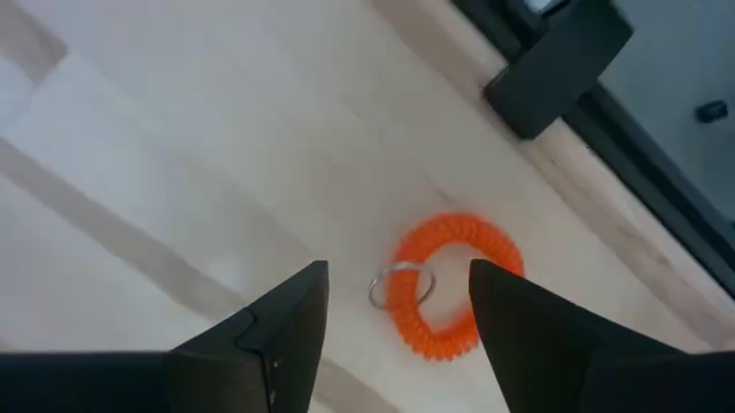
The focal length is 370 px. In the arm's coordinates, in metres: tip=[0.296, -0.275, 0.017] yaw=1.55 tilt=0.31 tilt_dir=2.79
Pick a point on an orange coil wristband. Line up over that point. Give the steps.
Orange coil wristband: pixel (455, 227)
Going straight down, the gripper lands at: (389, 257)
Error right in the picture ≈ 0.025 m
Error up in the picture ≈ 0.011 m
Picture right, in the arm's axes = (cos(yaw), sin(yaw)) = (cos(1.55), sin(1.55)) = (0.021, 1.000)
Picture up, in the arm's axes = (-sin(yaw), cos(yaw)) = (-1.000, 0.021)
Move = error right × picture right + error up × picture up = 0.025 × (0.021, 1.000) + 0.011 × (-1.000, 0.021) = (-0.010, 0.025) m
New position = tip + move = (0.296, -0.275) + (-0.010, 0.025) = (0.286, -0.250) m
Distance to move = √((-0.010)² + 0.025²) = 0.027 m
Lined up before the move (within 0.02 m)? 0.027 ≥ 0.02, so no
